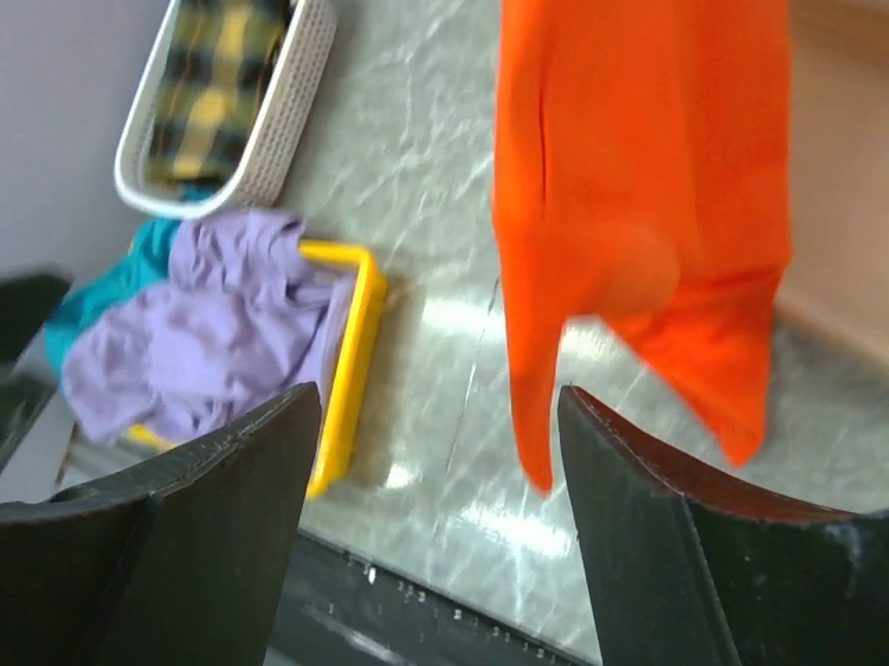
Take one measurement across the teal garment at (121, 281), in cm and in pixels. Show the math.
Actual size ≈ 21.1 cm
Edges: (46, 352), (176, 231)
Size in pixels = √((176 − 46)² + (352 − 231)²) = 178 px
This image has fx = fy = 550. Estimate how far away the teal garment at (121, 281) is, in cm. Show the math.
Depth = focal length × actual size ÷ size in pixels = 550 × 21.1 ÷ 178 = 65.2 cm
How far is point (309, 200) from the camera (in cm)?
66.5
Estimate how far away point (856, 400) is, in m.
0.41
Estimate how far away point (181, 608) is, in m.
0.08
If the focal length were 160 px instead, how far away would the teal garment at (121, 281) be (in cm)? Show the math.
Depth = focal length × actual size ÷ size in pixels = 160 × 21.1 ÷ 178 = 19.0 cm
